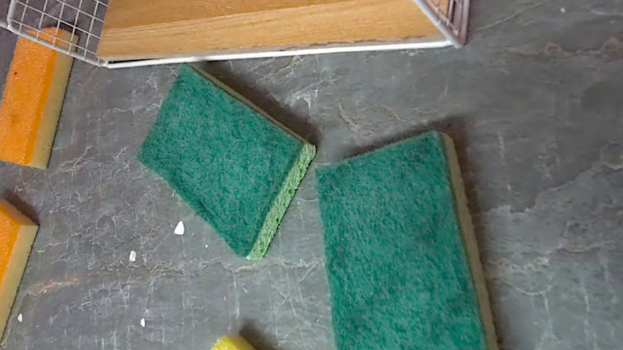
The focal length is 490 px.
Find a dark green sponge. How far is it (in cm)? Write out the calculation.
Location: (410, 306)
Edge pixels: (331, 299), (483, 279)
Size in the image = √((483 − 331)² + (299 − 279)²) = 153 px
True size ≈ 7.1 cm
Depth = focal length × true size ÷ size in the image = 490 × 7.1 ÷ 153 = 22.7 cm
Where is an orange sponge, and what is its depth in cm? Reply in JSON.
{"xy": [38, 75], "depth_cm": 43.4}
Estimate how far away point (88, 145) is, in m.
0.403
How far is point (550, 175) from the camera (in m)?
0.213
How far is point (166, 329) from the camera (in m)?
0.315
